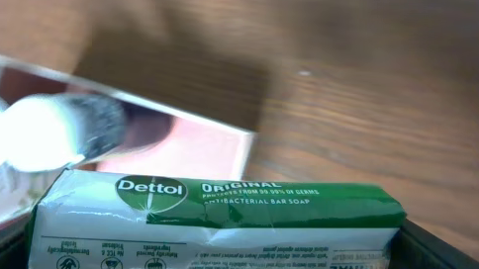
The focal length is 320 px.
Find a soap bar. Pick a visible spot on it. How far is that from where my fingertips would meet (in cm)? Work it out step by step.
Where the fingertips would meet: pixel (215, 230), depth ≈ 9.5 cm
Soap bar: pixel (132, 232), depth ≈ 7.0 cm
Ahead = object depth - fingertip depth = 7.0 - 9.5 = -2.5 cm
Right of the fingertips ≈ -1.8 cm
Down from the fingertips ≈ -0.8 cm
Distance = √(ahead² + right² + down²) = √((-2.5)² + (-1.8)² + (-0.8)²) = 3.2 cm
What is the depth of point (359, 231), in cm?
7.4
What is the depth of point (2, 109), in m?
0.17
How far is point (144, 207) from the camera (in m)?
0.07
